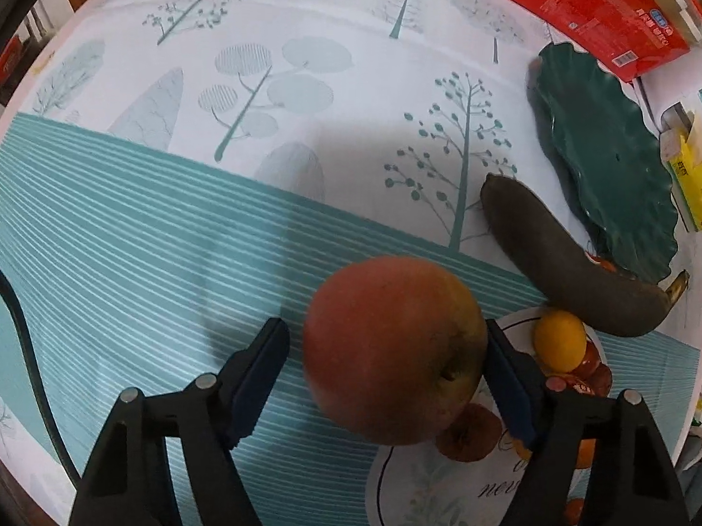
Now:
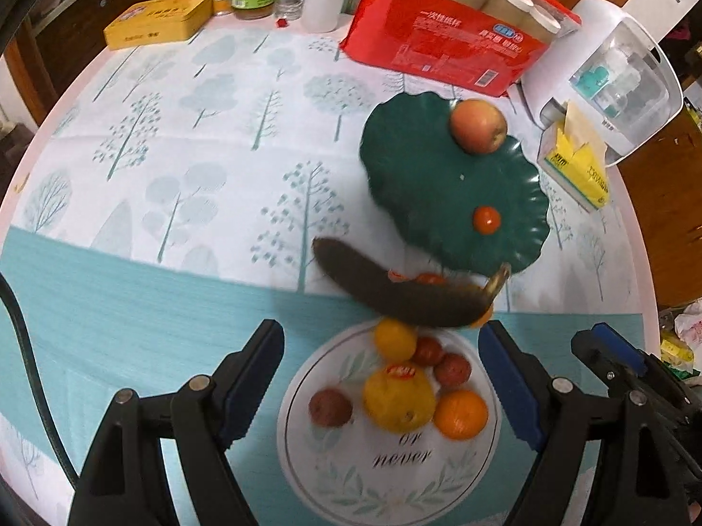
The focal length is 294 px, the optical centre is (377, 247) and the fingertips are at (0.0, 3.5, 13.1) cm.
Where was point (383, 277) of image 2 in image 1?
[578, 255]
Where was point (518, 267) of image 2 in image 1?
[660, 277]
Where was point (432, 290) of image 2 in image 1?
[623, 286]
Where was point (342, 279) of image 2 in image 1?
[528, 244]
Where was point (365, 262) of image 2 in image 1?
[558, 228]
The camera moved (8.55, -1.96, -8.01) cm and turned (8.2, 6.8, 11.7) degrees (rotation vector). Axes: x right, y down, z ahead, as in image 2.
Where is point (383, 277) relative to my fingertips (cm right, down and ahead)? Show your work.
In image 1: (578, 255)
Lens distortion: too large to triangulate
Depth ≈ 21.7 cm
Right of the camera = (x − centre x) × depth / focal length = (383 − 377) × 21.7 / 294 = 0.4 cm
Down from the camera = (y − centre y) × depth / focal length = (277 − 247) × 21.7 / 294 = 2.2 cm
From the fingertips = (right, down, depth) − fingertips = (0.4, 2.2, 21.7) − (0.0, 3.5, 13.1) = (0.4, -1.3, 8.6) cm
Would closing now pinch that exact spot? no
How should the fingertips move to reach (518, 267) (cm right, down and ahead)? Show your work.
In image 1: (660, 277)
Lens distortion: too large to triangulate
Depth ≈ 28.1 cm
Right of the camera ≈ 14.7 cm
Down from the camera ≈ 2.1 cm
From the fingertips = (right, down, depth) − fingertips = (14.7, 2.1, 28.1) − (0.0, 3.5, 13.1) = (14.7, -1.4, 15.0) cm
Would closing now pinch that exact spot? no
